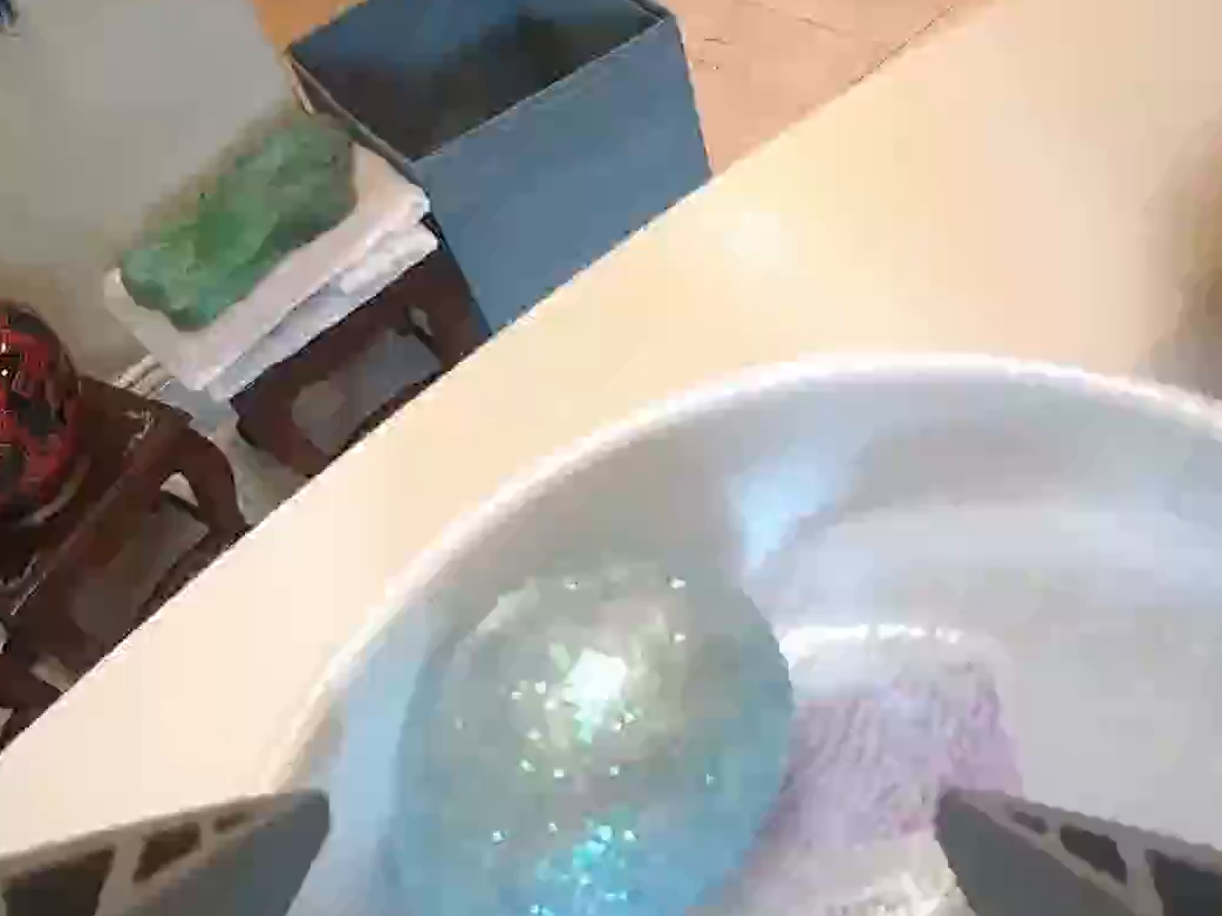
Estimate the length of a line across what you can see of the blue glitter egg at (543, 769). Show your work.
True span: about 4.4 cm
Edges: (396, 752), (777, 796)
Span in the image = sqrt((777 - 396)^2 + (796 - 752)^2) = 384 px
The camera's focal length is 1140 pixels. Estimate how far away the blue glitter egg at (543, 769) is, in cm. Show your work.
Distance = focal length * true span / span in the image = 1140 * 4.4 / 384 = 13.1 cm
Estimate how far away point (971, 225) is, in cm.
22.3
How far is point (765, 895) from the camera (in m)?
0.142
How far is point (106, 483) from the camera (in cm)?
103.5
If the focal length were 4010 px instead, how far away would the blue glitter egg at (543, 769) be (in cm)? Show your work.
Distance = focal length * true span / span in the image = 4010 * 4.4 / 384 = 45.9 cm
